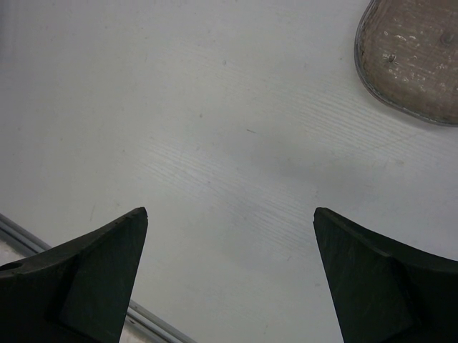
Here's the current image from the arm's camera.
gripper to the metal strip @ (27, 244): go left or go right? Answer in a sentence.

The answer is left.

300 mm forward along the gripper axis — would that still leave it short of the metal strip @ (27, 244)? (Y/N)

N

